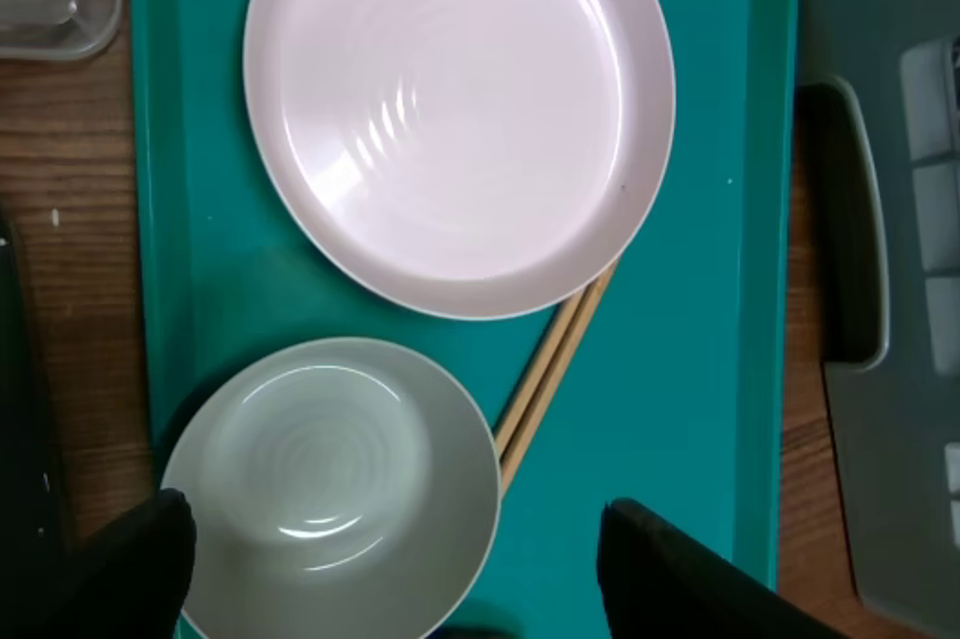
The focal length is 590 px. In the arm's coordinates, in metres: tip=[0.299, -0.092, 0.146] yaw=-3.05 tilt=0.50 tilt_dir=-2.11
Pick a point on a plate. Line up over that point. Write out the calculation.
Plate: pixel (463, 102)
Spot straight below the gripper: (284, 379)
Offset right in the image ≈ 0.075 m
Offset up in the image ≈ 0.115 m
Image right, in the arm's axes = (cos(yaw), sin(yaw)) = (cos(-3.05), sin(-3.05)) = (-0.996, -0.091)
Image up, in the arm's axes = (-sin(yaw), cos(yaw)) = (0.091, -0.996)
Move = offset right * image right + offset up * image up = 0.075 * (-0.996, -0.091) + 0.115 * (0.091, -0.996) = (-0.064, -0.121) m
Goal = tip + move = (0.299, -0.092) + (-0.064, -0.121) = (0.235, -0.213) m
Length of the move = sqrt((-0.064)^2 + (-0.121)^2) = 0.137 m
Lined up before moving (within 0.02 m)? 0.137 >= 0.02, so no
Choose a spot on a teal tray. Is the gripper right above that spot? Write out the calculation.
Teal tray: pixel (662, 426)
Spot straight below the gripper: (284, 379)
Offset right in the image ≈ 0.190 m
Offset up in the image ≈ -0.033 m
Image right, in the arm's axes = (cos(yaw), sin(yaw)) = (cos(-3.05), sin(-3.05)) = (-0.996, -0.091)
Image up, in the arm's axes = (-sin(yaw), cos(yaw)) = (0.091, -0.996)
Move = offset right * image right + offset up * image up = 0.190 * (-0.996, -0.091) + (-0.033) * (0.091, -0.996) = (-0.192, 0.016) m
Goal = tip + move = (0.299, -0.092) + (-0.192, 0.016) = (0.107, -0.076) m
Length of the move = sqrt((-0.192)^2 + 0.016^2) = 0.193 m
Lined up (within 0.02 m)? 0.193 >= 0.02, so no
